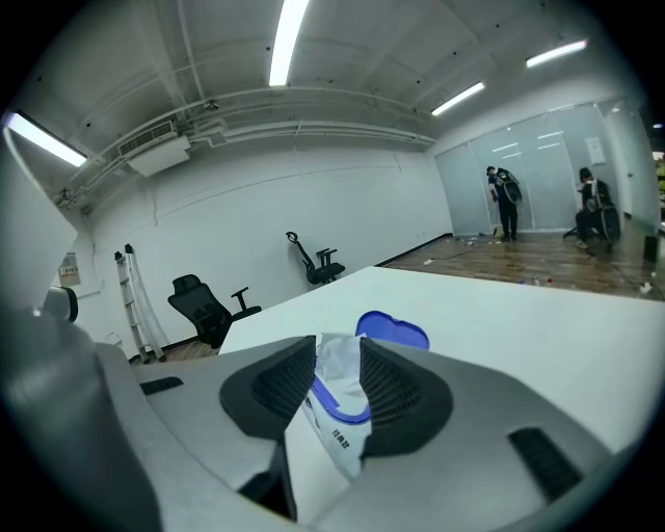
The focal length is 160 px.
Looking at this photo, what's the depth of the spot at pixel [220, 164]? Roughly is fine.
1.9 m
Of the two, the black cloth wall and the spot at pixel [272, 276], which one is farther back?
Not in this picture
The spot at pixel [383, 157] is how far from the camera? Roughly is fine.
3.0 m
